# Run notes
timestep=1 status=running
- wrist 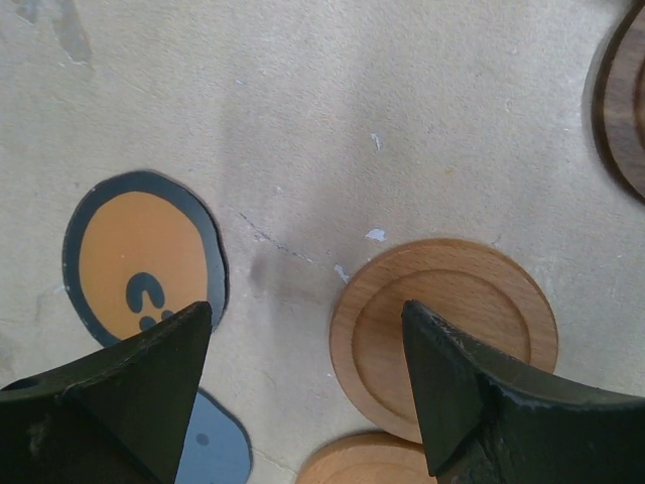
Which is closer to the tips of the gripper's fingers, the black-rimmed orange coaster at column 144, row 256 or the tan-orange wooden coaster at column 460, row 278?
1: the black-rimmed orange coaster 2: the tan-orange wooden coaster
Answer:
2
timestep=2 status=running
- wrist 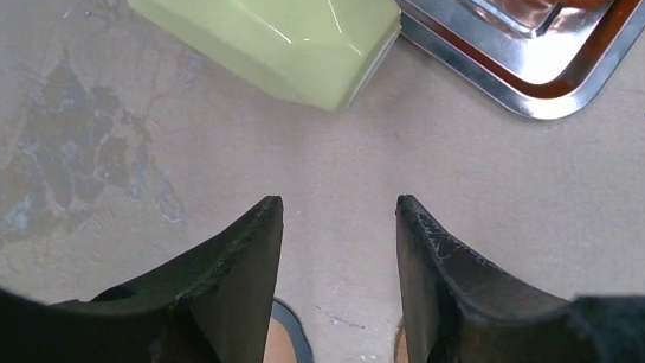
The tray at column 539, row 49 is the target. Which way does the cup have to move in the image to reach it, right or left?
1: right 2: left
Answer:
1
